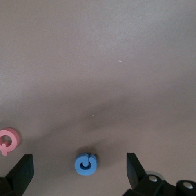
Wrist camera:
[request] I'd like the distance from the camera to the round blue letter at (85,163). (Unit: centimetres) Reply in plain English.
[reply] The distance from the camera to the round blue letter at (85,163) is 21.7 cm.
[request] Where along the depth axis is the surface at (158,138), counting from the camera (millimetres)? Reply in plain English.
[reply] The distance between the lens and the surface at (158,138) is 221 mm.
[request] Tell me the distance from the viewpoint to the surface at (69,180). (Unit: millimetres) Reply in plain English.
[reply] The distance between the lens and the surface at (69,180) is 231 mm.
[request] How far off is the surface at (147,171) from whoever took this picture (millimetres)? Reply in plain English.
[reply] The camera sees the surface at (147,171) at a depth of 231 mm.
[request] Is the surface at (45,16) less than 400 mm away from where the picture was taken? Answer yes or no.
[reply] Yes.
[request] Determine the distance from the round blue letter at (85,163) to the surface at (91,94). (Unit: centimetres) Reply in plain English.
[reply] The segment joining the round blue letter at (85,163) and the surface at (91,94) has a length of 9.6 cm.
